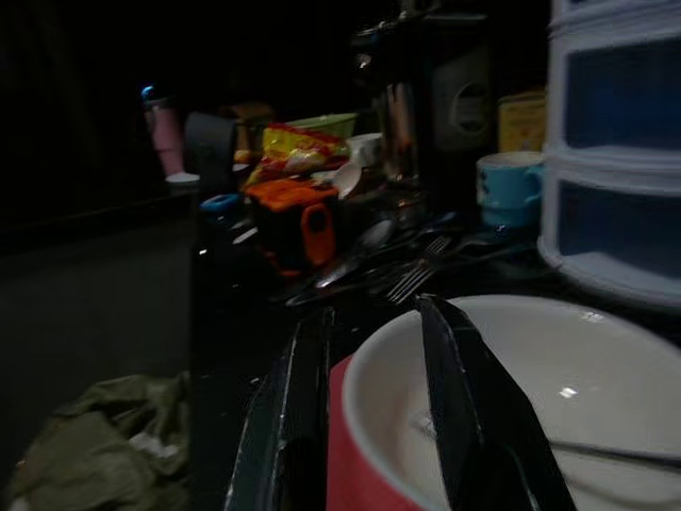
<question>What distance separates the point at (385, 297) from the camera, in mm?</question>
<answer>416 mm</answer>
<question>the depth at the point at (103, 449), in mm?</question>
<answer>825 mm</answer>
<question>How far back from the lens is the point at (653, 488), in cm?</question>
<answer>18.7 cm</answer>
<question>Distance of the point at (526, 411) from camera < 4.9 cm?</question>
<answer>No</answer>
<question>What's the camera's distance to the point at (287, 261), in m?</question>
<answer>0.471 m</answer>
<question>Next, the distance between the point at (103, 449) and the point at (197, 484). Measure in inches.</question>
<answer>29.1 in</answer>
